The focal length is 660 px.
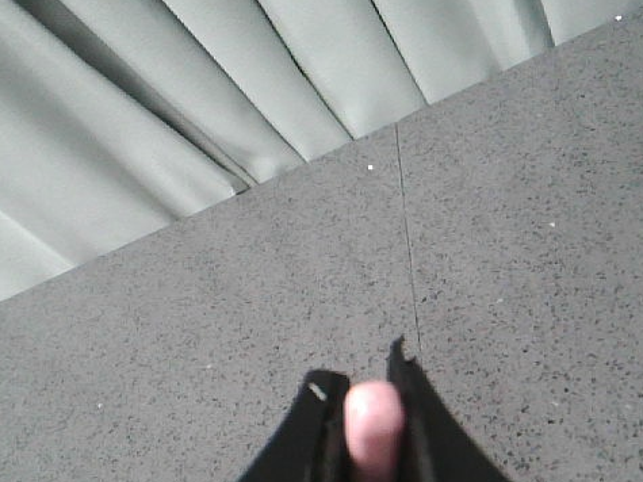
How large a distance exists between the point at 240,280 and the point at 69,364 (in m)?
0.165

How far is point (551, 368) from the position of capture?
32.5cm

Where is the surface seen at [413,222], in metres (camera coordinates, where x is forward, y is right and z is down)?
(0.458, 0.064, -0.013)

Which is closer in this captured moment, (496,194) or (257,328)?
(496,194)

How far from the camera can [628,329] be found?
317 millimetres

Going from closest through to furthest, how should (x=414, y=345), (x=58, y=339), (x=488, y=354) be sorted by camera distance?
(x=488, y=354)
(x=414, y=345)
(x=58, y=339)

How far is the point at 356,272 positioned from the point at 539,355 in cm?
15.2

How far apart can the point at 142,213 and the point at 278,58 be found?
0.687 ft

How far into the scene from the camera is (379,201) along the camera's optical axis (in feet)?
1.625

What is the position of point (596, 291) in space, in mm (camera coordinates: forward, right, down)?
(342, 143, 26)

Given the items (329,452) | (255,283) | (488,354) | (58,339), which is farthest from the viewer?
(58,339)

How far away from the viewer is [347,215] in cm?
50.4

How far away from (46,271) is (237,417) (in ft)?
1.188

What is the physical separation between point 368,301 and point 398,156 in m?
0.147

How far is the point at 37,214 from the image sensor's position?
63.8cm

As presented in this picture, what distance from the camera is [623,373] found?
304mm

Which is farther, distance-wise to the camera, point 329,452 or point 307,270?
point 307,270

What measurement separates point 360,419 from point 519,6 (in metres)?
0.482

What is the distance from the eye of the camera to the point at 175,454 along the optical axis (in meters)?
0.422

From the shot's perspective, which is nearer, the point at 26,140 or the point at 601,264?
the point at 601,264

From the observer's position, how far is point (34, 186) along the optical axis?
61.3 cm

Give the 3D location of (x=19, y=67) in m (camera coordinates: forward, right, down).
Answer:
(0.537, -0.235, -0.136)

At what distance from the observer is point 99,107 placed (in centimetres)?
55.4
